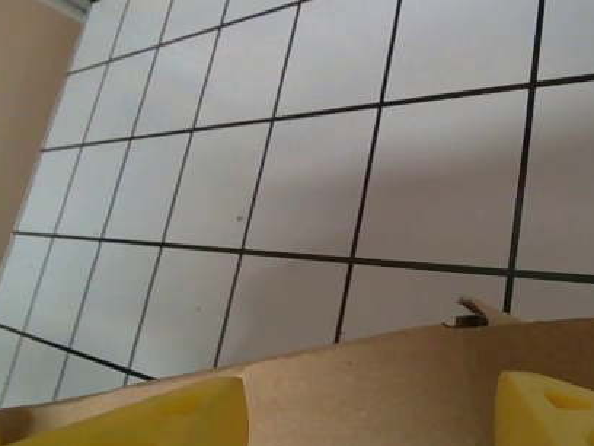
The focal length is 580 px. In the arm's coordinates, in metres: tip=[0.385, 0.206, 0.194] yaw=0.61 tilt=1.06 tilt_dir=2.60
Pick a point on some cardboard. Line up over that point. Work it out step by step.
Cardboard: at (373, 437)
Going straight down, the gripper lands at: (467, 418)
Error right in the image ≈ -0.020 m
Error up in the image ≈ -0.003 m
Image right, in the arm's axes = (cos(yaw), sin(yaw)) = (cos(0.61), sin(0.61)) = (0.820, 0.573)
Image up, in the arm's axes = (-sin(yaw), cos(yaw)) = (-0.573, 0.820)
Move = error right × image right + error up × image up = -0.020 × (0.820, 0.573) + (-0.003) × (-0.573, 0.820) = (-0.015, -0.014) m
Goal = tip + move = (0.385, 0.206) + (-0.015, -0.014) = (0.370, 0.192) m
Length of the move = √((-0.015)² + (-0.014)²) = 0.021 m
Lined up already (within 0.02 m)? 0.021 ≥ 0.02, so no
